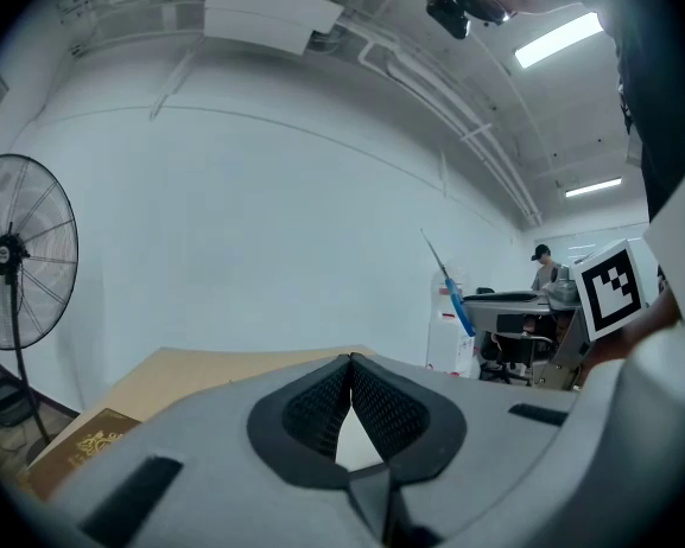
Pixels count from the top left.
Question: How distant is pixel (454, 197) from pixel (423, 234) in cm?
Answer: 83 cm

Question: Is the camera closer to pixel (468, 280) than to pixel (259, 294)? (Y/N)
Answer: N

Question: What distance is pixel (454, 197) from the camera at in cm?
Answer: 174 cm

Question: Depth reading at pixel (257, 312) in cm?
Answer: 85 cm

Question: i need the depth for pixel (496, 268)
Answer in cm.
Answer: 218 cm

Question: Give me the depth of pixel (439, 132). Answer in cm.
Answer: 182 cm

